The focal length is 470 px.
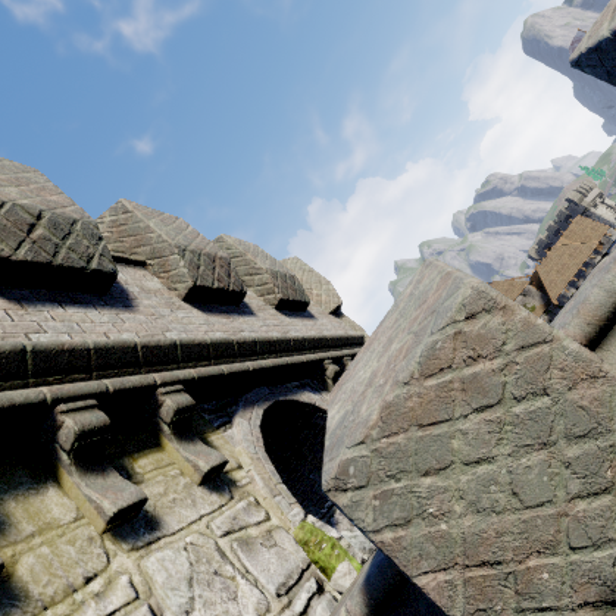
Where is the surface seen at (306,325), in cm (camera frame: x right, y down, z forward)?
(0, 31, 877)

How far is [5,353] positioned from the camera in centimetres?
328

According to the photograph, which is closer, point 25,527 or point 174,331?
point 25,527

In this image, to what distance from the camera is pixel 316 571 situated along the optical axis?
4.03 m

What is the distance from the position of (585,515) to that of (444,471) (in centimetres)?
60

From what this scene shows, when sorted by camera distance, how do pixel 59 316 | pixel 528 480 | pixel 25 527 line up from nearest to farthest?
pixel 528 480 → pixel 25 527 → pixel 59 316

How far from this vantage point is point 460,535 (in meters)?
2.19

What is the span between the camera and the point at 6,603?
252cm

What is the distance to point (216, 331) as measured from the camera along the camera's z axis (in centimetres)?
593

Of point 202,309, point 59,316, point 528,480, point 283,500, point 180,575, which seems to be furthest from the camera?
point 202,309

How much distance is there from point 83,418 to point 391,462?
2267 mm

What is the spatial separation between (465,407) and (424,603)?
4.38ft

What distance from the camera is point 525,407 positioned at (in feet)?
6.89

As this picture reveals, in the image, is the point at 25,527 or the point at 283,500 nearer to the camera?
the point at 25,527

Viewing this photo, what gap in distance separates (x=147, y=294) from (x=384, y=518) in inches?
164

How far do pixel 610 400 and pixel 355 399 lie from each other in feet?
4.56

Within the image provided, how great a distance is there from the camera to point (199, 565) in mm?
3397

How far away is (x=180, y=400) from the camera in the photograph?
4.35 m

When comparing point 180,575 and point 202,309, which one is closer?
point 180,575

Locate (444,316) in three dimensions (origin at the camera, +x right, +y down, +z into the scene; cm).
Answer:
(68, 4, 230)

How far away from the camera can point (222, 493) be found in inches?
165

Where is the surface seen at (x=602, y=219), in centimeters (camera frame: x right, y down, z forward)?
(4128, -1242, 6340)

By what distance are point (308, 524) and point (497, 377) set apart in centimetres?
281
